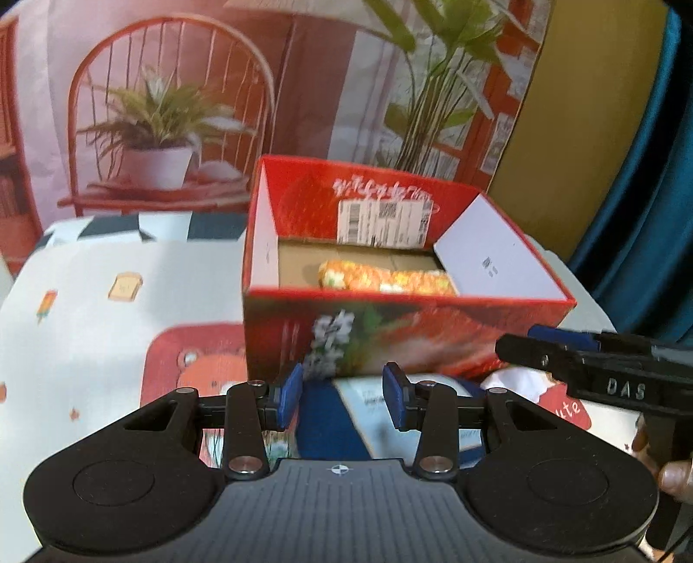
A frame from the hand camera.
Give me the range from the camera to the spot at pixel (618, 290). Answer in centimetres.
It's roughly 51.2 cm from the lens.

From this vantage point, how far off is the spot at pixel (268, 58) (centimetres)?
41.6 cm or so.

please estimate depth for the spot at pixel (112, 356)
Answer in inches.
The camera is 9.7 in from the spot at pixel (112, 356).

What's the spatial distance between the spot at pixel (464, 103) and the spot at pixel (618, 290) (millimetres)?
I get 509 mm.

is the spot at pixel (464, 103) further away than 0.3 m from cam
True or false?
True.

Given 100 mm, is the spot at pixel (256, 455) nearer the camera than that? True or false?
True.

